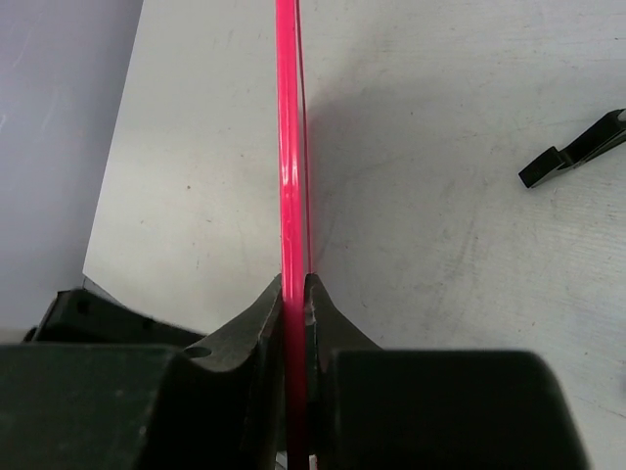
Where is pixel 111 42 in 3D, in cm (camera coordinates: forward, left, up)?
(66.7, 35.6, 34.9)

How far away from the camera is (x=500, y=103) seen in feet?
0.98

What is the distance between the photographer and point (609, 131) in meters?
0.23

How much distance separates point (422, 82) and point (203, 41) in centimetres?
34.8

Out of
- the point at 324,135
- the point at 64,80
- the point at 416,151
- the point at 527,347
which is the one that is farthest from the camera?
the point at 64,80

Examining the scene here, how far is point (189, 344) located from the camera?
201 millimetres

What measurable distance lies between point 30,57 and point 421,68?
0.60 metres

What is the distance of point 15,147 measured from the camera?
601 mm

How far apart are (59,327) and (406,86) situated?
0.32m

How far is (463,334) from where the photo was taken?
0.982ft

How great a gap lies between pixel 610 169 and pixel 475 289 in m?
0.12

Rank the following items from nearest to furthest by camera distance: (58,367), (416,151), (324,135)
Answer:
(58,367), (416,151), (324,135)

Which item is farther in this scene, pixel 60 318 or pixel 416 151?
pixel 416 151

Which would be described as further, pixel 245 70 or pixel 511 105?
pixel 245 70

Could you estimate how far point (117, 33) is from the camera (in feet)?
2.20

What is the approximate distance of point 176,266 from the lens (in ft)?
1.73

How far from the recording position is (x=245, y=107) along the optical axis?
471 mm

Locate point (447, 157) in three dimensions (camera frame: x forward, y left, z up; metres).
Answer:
(0.319, -0.112, 0.070)

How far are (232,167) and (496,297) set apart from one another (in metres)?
0.33

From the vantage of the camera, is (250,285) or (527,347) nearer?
(527,347)

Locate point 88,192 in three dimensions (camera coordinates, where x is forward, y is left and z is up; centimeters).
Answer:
(70.3, 41.6, 8.9)

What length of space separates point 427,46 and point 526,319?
24.4cm

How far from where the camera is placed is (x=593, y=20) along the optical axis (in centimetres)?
26.7
